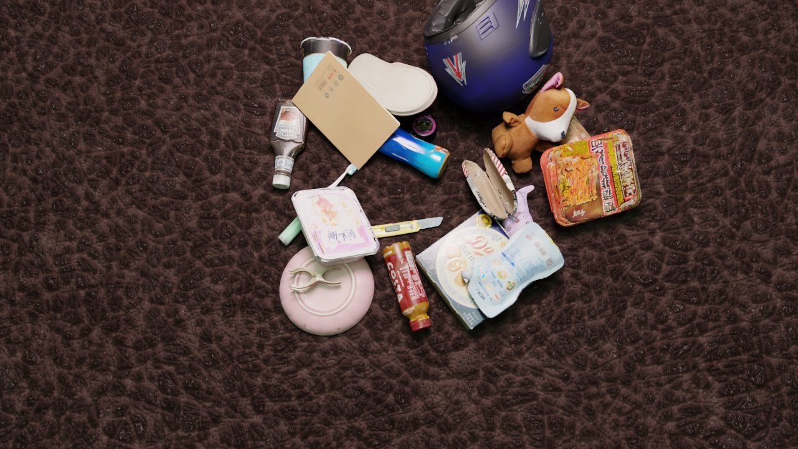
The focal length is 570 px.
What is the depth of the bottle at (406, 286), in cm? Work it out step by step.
Edges: (394, 242), (421, 328)
Real size ≈ 17.8 cm
Size in pixels = sqrt((421 - 394)^2 + (328 - 242)^2) = 90 px
Depth = focal length * real size / size in pixels = 570 * 17.8 / 90 = 112.7 cm
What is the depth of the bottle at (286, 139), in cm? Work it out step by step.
Edges: (291, 100), (273, 187)
Real size ≈ 18.9 cm
Size in pixels = sqrt((291 - 273)^2 + (187 - 100)^2) = 89 px
Depth = focal length * real size / size in pixels = 570 * 18.9 / 89 = 121.0 cm
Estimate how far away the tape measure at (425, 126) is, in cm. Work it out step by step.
Edges: (426, 114), (426, 141)
Real size ≈ 5.7 cm
Size in pixels = 141 - 114 = 27 px
Depth = focal length * real size / size in pixels = 570 * 5.7 / 27 = 120.3 cm
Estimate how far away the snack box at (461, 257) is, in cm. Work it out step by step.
Edges: (431, 244), (485, 319)
Real size ≈ 18.4 cm
Size in pixels = sqrt((485 - 431)^2 + (319 - 244)^2) = 92 px
Depth = focal length * real size / size in pixels = 570 * 18.4 / 92 = 114.0 cm
